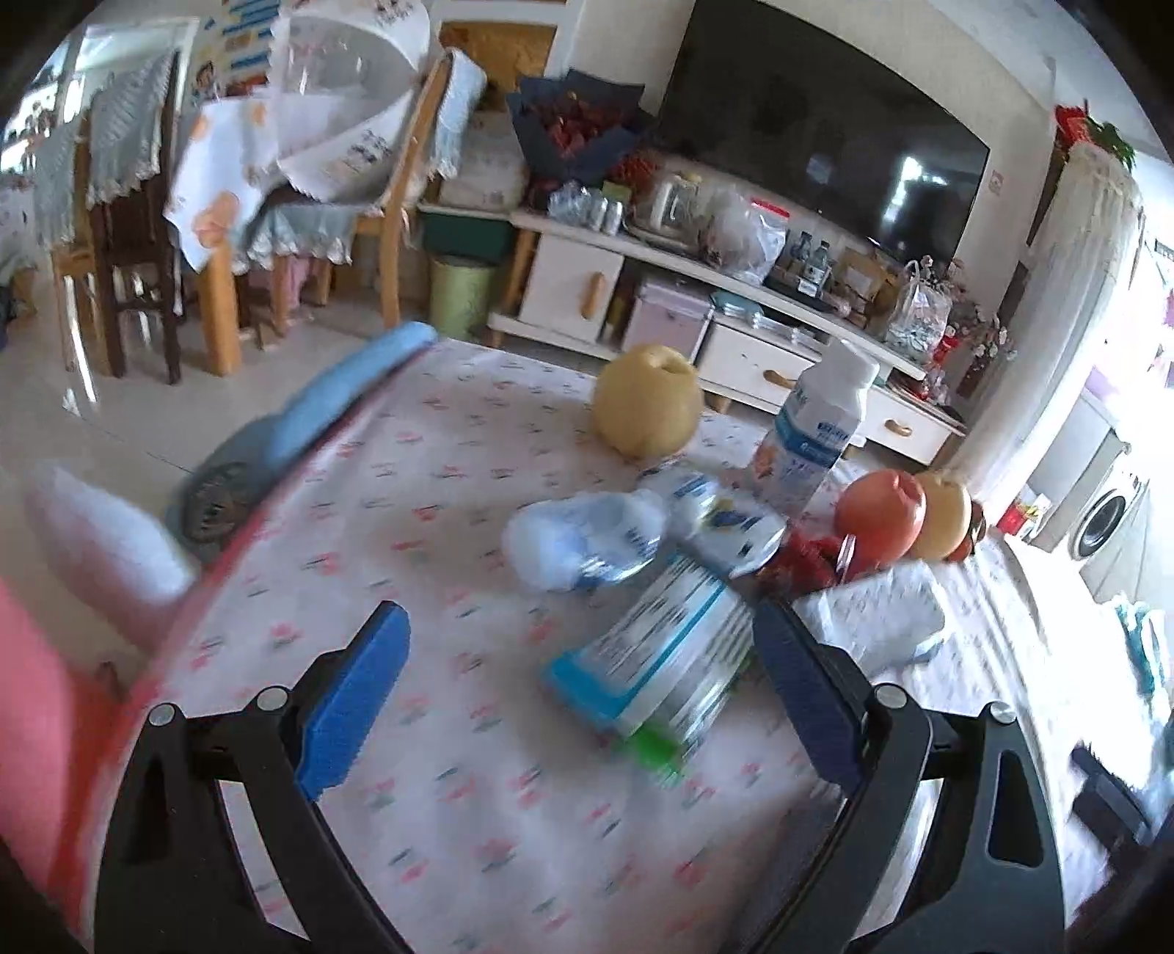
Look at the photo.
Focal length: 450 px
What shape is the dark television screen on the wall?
The television screen is rectangular.

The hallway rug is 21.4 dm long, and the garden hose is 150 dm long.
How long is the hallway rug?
The hallway rug is 21.4 dm long.

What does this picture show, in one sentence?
A gripper with blue-padded jaws reaches over a table holding fruit, bottles and packets, with a living room and a large TV behind it.

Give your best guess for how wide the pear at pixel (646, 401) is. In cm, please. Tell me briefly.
I'd estimate 7.6 centimeters.

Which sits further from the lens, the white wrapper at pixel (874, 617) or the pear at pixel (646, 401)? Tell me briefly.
the pear

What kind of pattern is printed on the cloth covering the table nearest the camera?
Small scattered pink and green motifs

